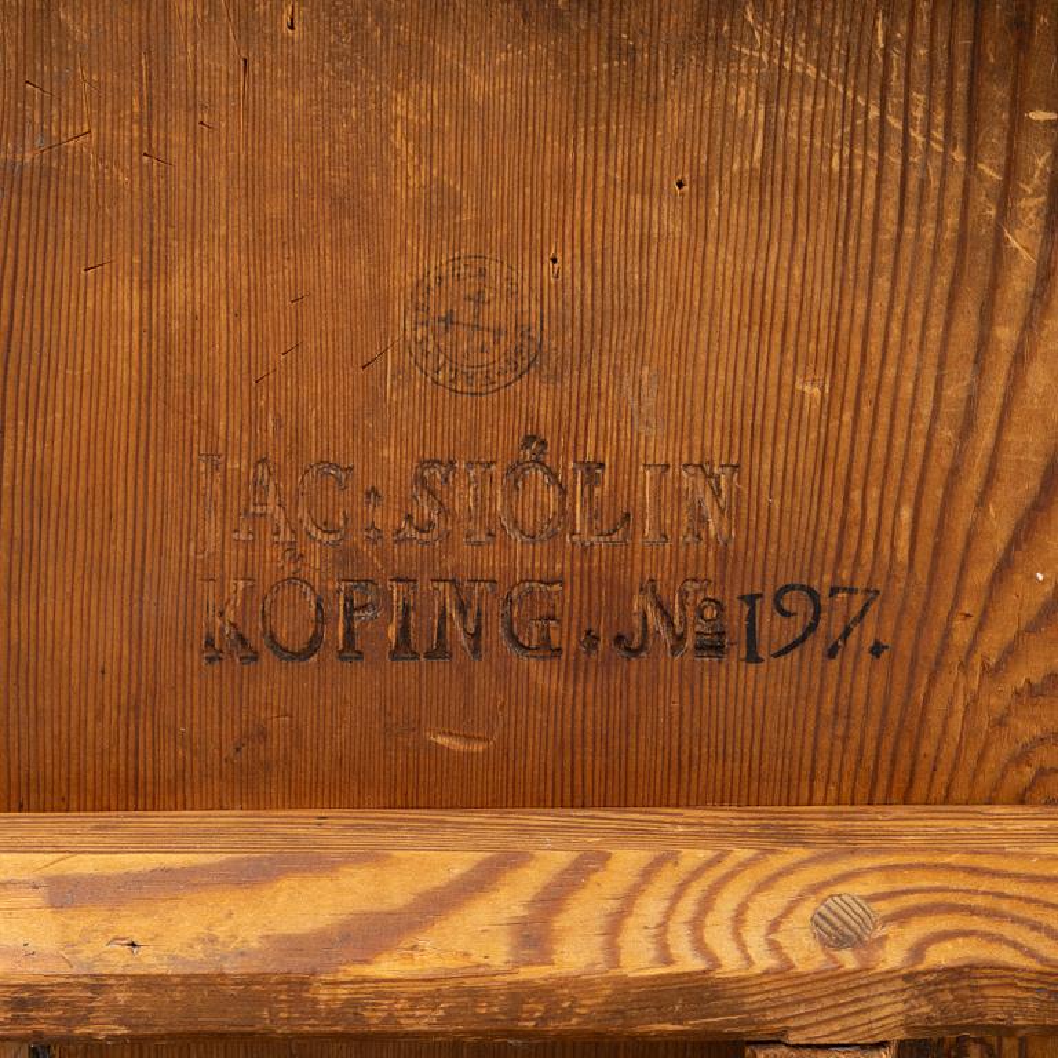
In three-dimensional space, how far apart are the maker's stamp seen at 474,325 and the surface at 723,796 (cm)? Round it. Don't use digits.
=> Nine centimetres
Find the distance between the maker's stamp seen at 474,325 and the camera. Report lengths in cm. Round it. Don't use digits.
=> Twenty-seven centimetres
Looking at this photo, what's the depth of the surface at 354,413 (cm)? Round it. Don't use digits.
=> Twenty-seven centimetres
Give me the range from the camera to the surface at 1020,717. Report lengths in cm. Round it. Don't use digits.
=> Twenty-seven centimetres
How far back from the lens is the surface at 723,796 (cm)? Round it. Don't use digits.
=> Twenty-seven centimetres
